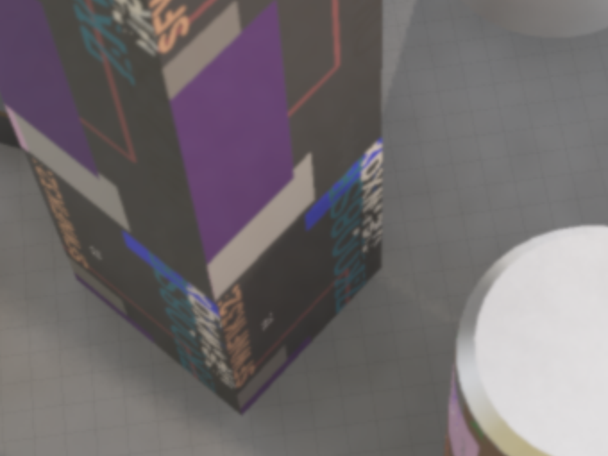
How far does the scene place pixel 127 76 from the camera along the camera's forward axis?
321mm

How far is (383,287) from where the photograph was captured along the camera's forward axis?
493 millimetres

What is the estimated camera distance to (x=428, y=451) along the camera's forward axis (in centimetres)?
46.7

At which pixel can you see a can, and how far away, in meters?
[583,413], 0.342 meters

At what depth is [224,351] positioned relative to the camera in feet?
1.415

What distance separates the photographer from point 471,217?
50.3cm

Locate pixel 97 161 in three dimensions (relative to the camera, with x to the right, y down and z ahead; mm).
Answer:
(-51, -16, 383)

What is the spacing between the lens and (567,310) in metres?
0.354

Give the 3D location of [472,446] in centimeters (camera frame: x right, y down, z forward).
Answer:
(4.0, 5.1, 36.2)

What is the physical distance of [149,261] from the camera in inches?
16.45

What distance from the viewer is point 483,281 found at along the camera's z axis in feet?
1.185
